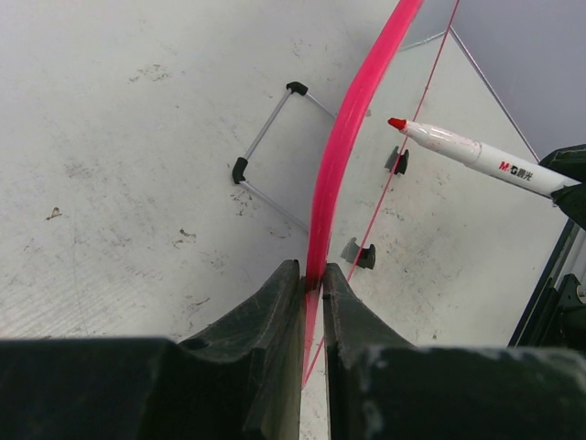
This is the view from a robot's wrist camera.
the depth at the point at [204, 310]?
Answer: Approximately 33.4 centimetres.
Can you see whether the point at [254, 155] or the point at [545, 392] is farther from the camera?
Answer: The point at [254, 155] is deeper.
Estimate the distance from the camera to the point at [4, 268].
Answer: Somewhere near 28.3 centimetres.
what's the real distance the point at [15, 54] to the point at [254, 155]
Answer: approx 20.4 centimetres
Give me the range from the camera to the point at [156, 263].
Answer: Roughly 32.8 centimetres.
Between the point at [204, 310] and the point at [4, 268], how far is it?
Answer: Around 13.9 centimetres, point to point.
what is distance of the point at [509, 159] to the camera
Answer: About 12.8 centimetres.
More than 58 centimetres between the camera and the point at [15, 54]? (yes/no)
Answer: no
